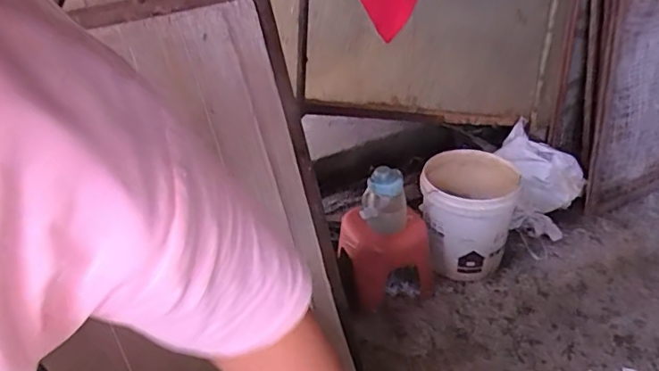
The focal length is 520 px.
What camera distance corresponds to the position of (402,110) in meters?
1.732

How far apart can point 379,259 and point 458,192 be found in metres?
0.345

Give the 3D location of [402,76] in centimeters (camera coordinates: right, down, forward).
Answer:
(21.1, -31.7, 151.0)

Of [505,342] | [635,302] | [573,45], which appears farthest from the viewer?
[573,45]

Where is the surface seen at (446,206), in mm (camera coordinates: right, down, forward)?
(355, 64, 1585)

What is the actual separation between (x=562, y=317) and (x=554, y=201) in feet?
1.859

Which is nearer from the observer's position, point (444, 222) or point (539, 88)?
point (444, 222)

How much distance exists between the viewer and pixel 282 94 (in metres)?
1.155

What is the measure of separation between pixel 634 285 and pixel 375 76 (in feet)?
3.662

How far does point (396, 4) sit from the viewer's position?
1155 mm

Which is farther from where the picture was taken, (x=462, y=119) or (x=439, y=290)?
(x=462, y=119)

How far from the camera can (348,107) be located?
1579mm

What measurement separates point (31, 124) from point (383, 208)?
1462 mm

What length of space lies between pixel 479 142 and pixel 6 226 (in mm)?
2241

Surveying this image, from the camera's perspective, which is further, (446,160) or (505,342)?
(446,160)

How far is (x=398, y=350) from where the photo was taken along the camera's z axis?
4.858ft

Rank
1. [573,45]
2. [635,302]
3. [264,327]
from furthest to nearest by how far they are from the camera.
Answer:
1. [573,45]
2. [635,302]
3. [264,327]

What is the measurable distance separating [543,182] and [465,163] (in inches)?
17.39

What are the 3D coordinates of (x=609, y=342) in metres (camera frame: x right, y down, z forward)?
(0.784, 0.439, 1.456)

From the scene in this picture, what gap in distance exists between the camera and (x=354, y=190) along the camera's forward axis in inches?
87.57

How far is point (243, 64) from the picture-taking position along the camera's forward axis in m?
1.104

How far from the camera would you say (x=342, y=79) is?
1.473 m

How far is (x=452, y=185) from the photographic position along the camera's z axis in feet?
5.662
